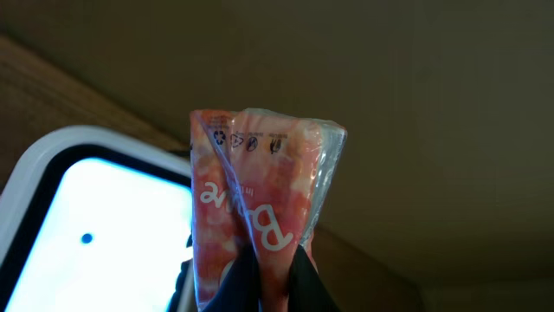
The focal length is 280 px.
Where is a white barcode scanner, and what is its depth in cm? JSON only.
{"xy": [97, 198], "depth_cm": 11.7}
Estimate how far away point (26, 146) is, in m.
0.17
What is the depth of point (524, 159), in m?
0.26
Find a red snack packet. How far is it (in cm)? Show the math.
Location: (266, 152)
Edge pixels: (193, 210), (319, 210)
Apparent size = 319 - 193 = 126 px
Real size: about 4.1 cm
Distance from the camera = focal length * real size / apparent size = 280 * 4.1 / 126 = 9.1 cm
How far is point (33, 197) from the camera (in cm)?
10.2
